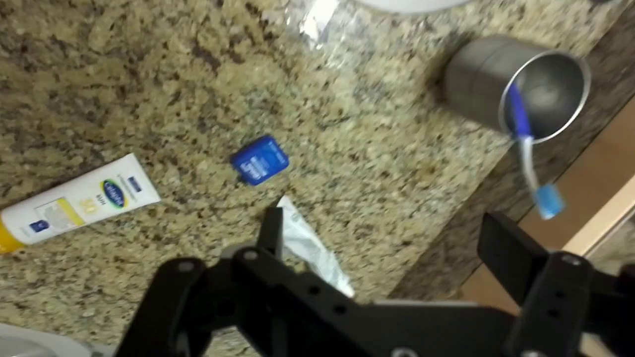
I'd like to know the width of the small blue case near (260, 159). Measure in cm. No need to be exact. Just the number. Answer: 5
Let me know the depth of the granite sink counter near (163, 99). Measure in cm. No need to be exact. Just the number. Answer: 35
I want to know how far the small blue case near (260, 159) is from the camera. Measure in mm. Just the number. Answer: 380
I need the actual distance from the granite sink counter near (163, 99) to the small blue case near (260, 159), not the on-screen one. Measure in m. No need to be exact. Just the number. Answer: 0.11
